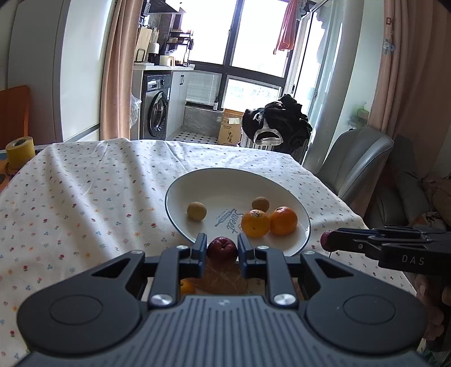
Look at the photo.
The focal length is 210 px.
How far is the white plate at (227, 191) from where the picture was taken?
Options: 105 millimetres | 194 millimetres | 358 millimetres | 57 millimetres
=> 358 millimetres
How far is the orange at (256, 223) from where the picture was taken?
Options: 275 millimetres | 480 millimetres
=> 275 millimetres
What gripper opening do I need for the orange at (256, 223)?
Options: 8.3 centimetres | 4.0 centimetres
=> 4.0 centimetres
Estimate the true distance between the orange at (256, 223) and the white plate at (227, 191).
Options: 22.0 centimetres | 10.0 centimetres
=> 10.0 centimetres
